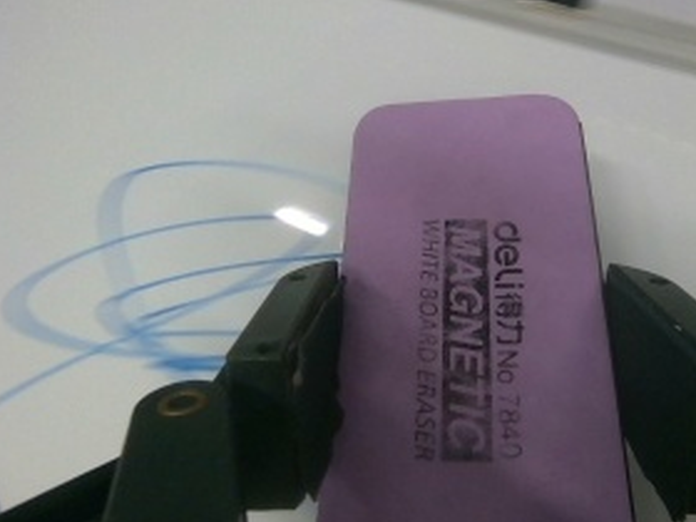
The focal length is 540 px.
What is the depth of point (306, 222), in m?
0.15
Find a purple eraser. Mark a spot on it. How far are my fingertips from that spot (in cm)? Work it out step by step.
Where the fingertips would meet: at (459, 309), depth ≈ 11.2 cm
Purple eraser: at (478, 488), depth ≈ 7.7 cm
Forward = object depth - fingertip depth = 7.7 - 11.2 = -3.5 cm
Right of the fingertips ≈ 0.0 cm
Down from the fingertips ≈ 2.3 cm
Distance = sqrt(forward^2 + right^2 + down^2) = sqrt((-3.5)^2 + 0.0^2 + 2.3^2) = 4.2 cm
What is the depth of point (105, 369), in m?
0.13
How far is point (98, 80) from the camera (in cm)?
18.0
